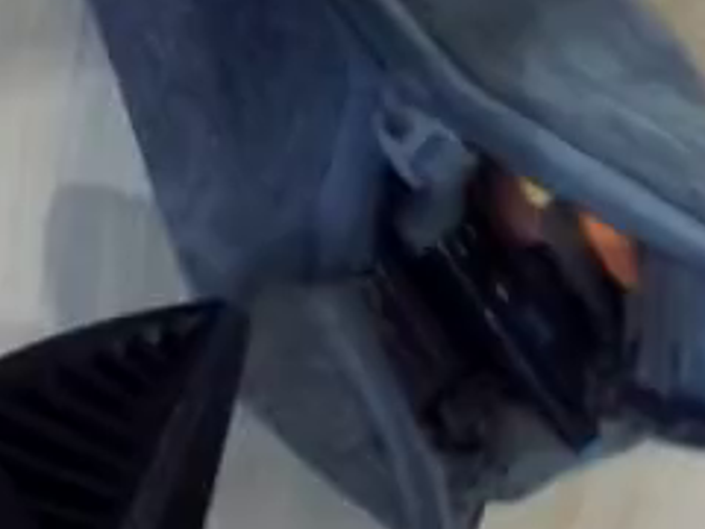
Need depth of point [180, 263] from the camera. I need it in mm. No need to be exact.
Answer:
260
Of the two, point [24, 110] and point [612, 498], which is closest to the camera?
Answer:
point [24, 110]
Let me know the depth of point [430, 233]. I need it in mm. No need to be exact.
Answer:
228
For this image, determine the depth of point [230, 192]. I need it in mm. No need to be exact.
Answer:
237
